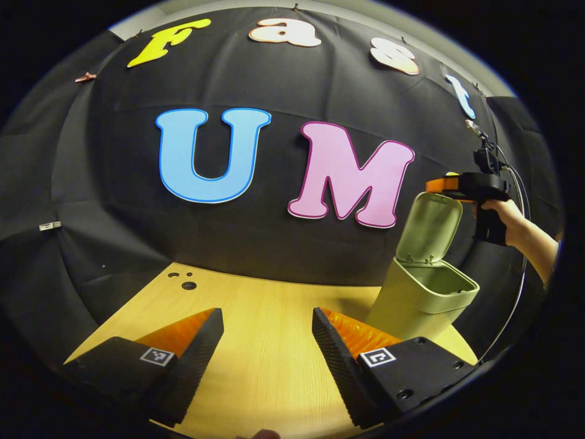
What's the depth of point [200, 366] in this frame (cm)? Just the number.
7.3

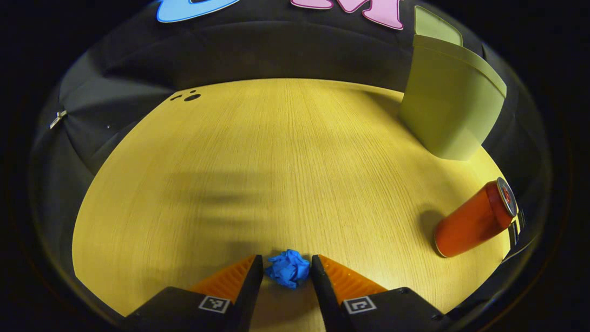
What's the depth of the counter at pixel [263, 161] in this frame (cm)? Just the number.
21.5

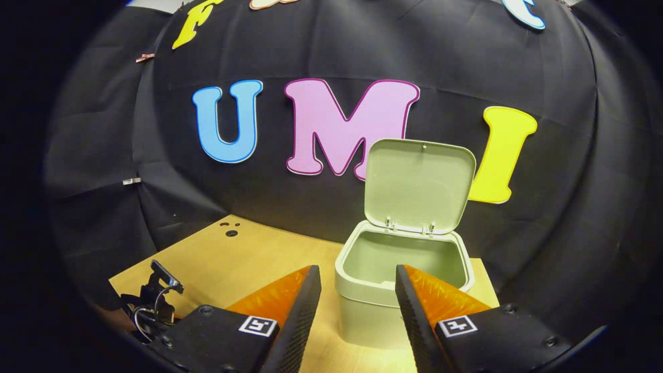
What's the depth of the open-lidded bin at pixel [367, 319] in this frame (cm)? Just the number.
27.4

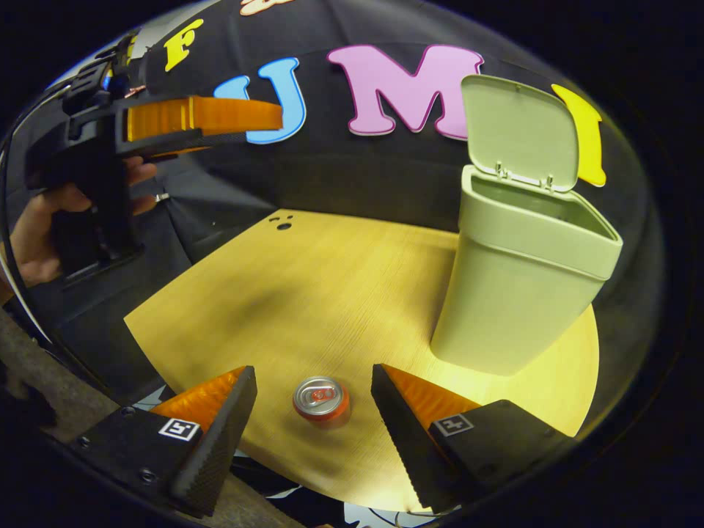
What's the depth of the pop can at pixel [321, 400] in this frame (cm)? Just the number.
18.7

